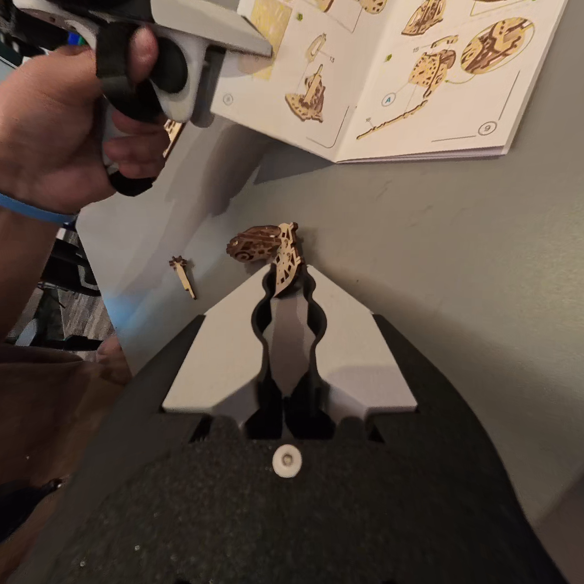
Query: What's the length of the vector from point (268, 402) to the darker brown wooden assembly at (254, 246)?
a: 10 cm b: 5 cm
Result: a: 10 cm
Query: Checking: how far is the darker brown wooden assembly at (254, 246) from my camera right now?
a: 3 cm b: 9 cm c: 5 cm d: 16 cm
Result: d: 16 cm
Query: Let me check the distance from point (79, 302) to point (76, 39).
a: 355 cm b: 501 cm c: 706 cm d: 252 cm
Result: a: 355 cm
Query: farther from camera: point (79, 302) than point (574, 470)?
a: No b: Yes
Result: b: Yes
